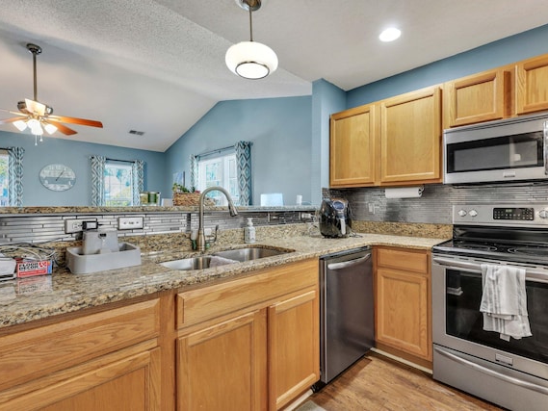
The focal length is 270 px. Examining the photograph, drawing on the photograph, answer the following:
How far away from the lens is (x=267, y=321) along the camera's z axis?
1.33 metres

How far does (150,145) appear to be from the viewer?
6.64 metres

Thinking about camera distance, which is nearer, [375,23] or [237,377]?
[237,377]

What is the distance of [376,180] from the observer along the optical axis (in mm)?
2359

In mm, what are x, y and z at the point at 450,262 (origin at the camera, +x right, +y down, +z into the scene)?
(1106, 356, 1636)

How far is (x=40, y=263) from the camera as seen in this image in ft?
3.69

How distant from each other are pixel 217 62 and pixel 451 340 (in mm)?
3510

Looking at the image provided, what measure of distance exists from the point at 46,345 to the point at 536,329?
6.93 ft

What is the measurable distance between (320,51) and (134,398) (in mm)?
2411

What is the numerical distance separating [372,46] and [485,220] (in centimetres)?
158

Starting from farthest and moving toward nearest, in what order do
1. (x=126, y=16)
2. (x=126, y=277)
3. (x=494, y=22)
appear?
1. (x=126, y=16)
2. (x=494, y=22)
3. (x=126, y=277)

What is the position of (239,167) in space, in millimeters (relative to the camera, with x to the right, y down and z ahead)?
(-573, -632, 4586)

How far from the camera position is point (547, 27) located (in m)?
1.77

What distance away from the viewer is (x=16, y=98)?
14.5 ft

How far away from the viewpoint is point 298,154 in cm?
381

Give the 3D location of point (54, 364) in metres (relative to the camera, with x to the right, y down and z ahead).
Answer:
(-0.61, 0.44, 0.78)

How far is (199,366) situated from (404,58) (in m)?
2.61

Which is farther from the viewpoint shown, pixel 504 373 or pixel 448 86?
pixel 448 86

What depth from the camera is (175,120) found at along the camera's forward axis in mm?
5823

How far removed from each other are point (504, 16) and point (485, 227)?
143 cm

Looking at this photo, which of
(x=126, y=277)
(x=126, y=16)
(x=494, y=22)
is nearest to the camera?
(x=126, y=277)

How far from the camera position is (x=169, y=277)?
3.48 feet

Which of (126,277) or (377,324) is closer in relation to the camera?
(126,277)
